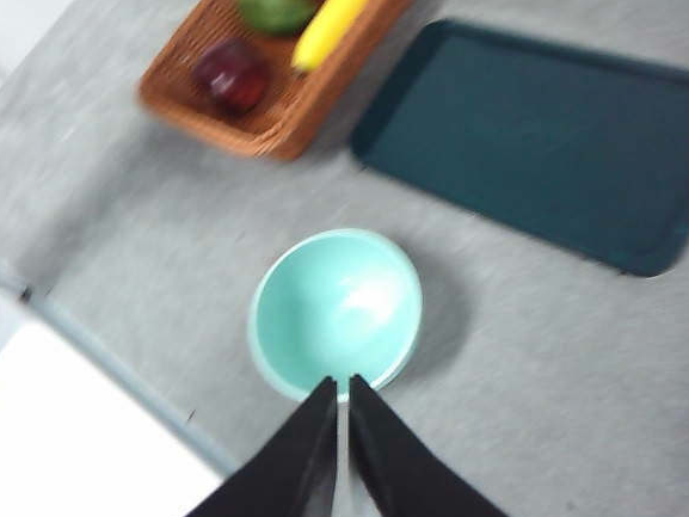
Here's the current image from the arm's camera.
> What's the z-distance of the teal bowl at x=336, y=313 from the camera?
41 cm
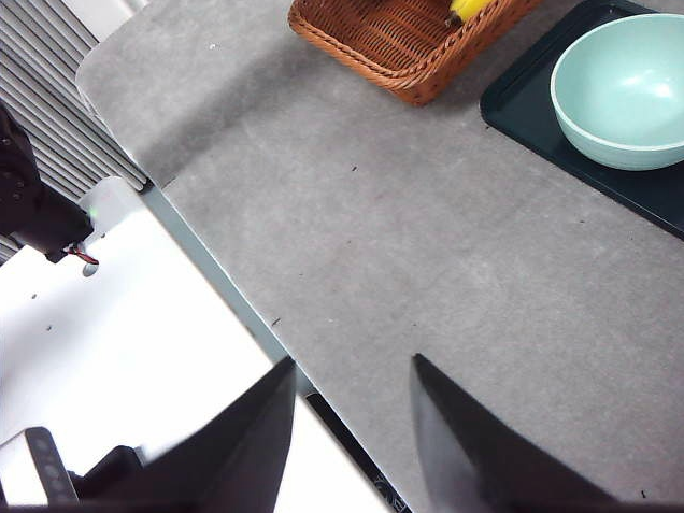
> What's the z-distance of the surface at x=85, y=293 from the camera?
48 cm
